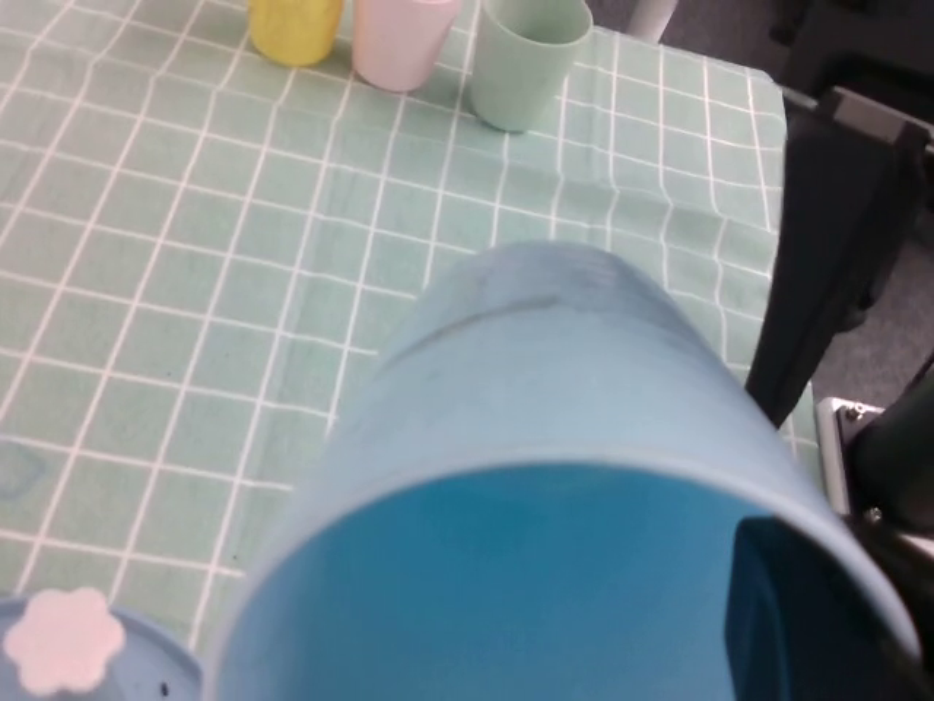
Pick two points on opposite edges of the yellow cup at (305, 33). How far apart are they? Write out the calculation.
Real span: about 5.9 cm
Endpoints: (250, 33), (336, 33)
Span in pixels = 336 - 250 = 86 px
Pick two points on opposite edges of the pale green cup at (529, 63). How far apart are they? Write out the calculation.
Real span: about 6.6 cm
Endpoints: (474, 54), (568, 70)
Span in pixels = sqrt((568 - 474)^2 + (70 - 54)^2) = 95 px
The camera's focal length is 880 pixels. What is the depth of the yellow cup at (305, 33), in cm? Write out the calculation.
Distance from the camera = focal length * real span / span in pixels = 880 * 5.9 / 86 = 60.4 cm
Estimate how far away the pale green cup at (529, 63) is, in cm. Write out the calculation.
Distance from the camera = focal length * real span / span in pixels = 880 * 6.6 / 95 = 61.1 cm
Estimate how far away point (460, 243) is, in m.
0.579
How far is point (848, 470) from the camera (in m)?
0.532
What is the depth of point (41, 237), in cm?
50.2
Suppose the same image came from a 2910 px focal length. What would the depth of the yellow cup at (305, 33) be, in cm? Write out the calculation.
Distance from the camera = focal length * real span / span in pixels = 2910 * 5.9 / 86 = 199.6 cm
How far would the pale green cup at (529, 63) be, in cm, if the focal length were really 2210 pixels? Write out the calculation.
Distance from the camera = focal length * real span / span in pixels = 2210 * 6.6 / 95 = 153.5 cm
